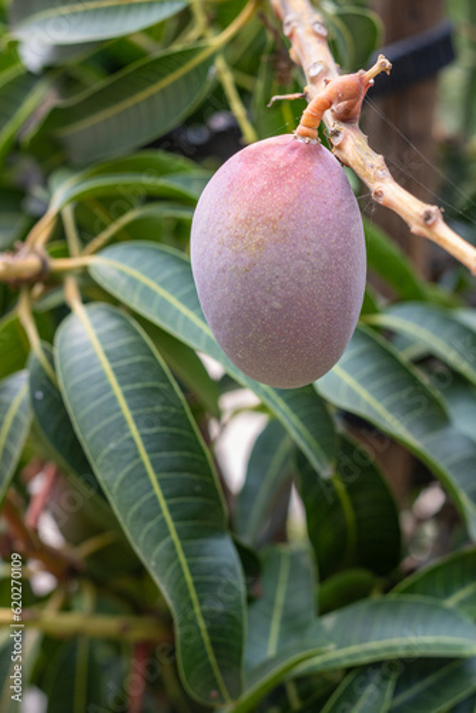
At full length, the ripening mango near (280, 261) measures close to 10 cm.
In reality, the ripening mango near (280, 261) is 7 cm wide.
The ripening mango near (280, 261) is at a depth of 48 cm.
